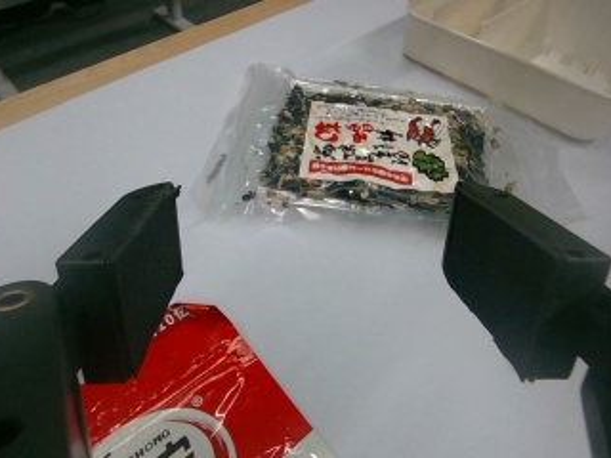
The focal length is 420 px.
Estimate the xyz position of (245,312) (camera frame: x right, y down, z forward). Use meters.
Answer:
(-0.037, 0.051, 0.254)

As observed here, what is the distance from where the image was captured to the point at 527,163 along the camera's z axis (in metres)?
0.33

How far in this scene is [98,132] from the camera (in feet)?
1.15

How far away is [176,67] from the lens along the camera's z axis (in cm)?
41.9

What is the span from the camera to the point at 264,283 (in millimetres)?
268

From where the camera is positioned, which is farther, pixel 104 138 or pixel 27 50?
pixel 27 50

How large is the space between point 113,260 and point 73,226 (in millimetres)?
251

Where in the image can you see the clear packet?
(371, 147)

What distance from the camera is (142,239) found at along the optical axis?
8.3 cm

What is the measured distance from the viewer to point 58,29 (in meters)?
1.74

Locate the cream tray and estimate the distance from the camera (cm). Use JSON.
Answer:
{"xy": [550, 73], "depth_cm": 35.6}

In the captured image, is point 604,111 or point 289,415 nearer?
point 289,415

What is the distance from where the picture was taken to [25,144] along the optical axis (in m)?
0.34

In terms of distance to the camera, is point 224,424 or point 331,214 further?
point 331,214

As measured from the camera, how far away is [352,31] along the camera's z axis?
0.49 meters

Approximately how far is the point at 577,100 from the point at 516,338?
0.35m

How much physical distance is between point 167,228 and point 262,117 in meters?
0.28

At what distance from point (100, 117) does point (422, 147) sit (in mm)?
281

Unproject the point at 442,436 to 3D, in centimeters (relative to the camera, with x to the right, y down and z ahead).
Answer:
(7.1, 10.8, 21.8)
